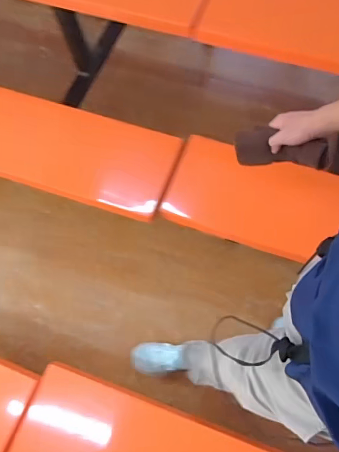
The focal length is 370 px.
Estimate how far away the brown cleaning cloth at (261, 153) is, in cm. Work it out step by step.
Endpoints: (234, 145), (327, 150)
Real size: about 18.8 cm
Size in pixels = sqrt((327 - 234)^2 + (150 - 145)^2) = 93 px
Depth = focal length * real size / size in pixels = 370 * 18.8 / 93 = 74.8 cm
